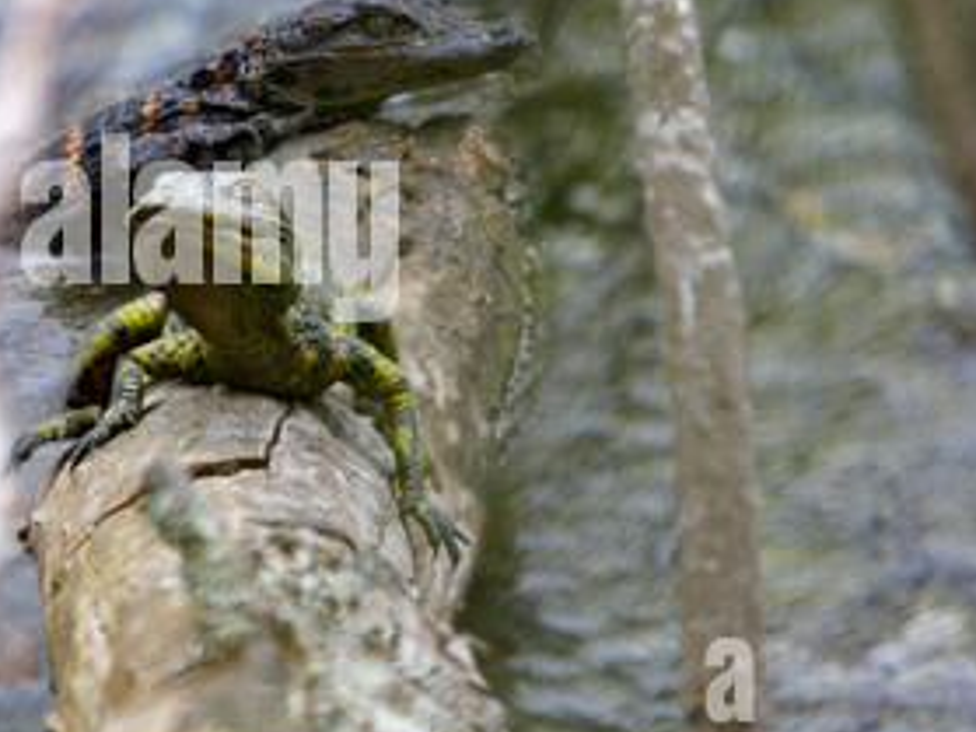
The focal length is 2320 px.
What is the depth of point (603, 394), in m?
0.35
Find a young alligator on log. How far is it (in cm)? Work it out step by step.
Pixel: (288, 82)
Endpoints: (33, 169), (512, 22)
Size in the image = √((512 - 33)² + (169 - 22)²) = 501 px
True size ≈ 9.0 cm
Distance = focal length × true size / size in the image = 2320 × 9.0 / 501 = 41.7 cm
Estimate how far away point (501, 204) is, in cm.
34.2
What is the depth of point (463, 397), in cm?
33.9
